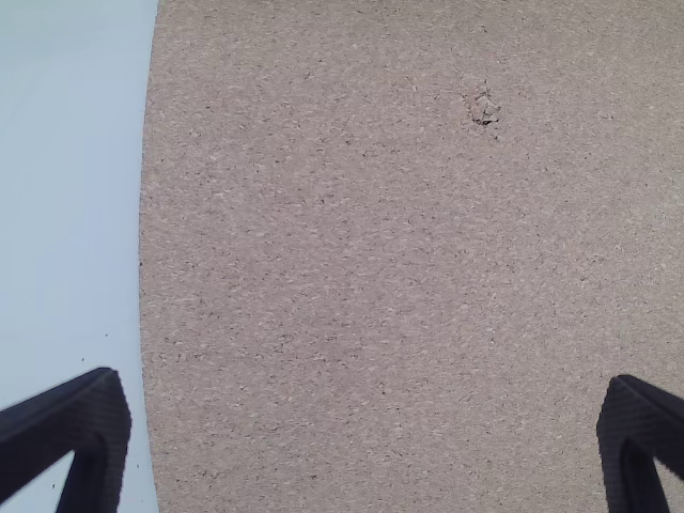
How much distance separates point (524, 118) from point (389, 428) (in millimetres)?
120

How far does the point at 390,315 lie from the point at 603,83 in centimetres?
12.2

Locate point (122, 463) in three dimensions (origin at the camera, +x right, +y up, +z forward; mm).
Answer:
(-44, -35, 91)

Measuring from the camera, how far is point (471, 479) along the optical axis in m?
0.20

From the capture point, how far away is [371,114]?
7.72 inches

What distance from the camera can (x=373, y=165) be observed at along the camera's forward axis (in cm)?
19.7

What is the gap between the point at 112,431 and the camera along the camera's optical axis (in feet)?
0.29

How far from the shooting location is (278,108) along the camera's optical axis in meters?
0.19

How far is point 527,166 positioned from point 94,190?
0.16 m

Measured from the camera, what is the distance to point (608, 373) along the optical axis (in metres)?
0.21

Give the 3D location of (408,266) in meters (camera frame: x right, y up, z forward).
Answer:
(0.013, 0.000, 0.198)

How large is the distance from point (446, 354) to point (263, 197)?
82 mm

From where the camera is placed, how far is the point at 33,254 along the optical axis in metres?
0.19

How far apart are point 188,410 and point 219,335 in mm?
30

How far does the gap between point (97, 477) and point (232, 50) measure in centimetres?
15.7

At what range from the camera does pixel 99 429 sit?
0.272 feet

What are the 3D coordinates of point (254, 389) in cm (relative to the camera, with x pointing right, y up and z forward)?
(-3.9, -4.2, 19.4)

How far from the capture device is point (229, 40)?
192 millimetres
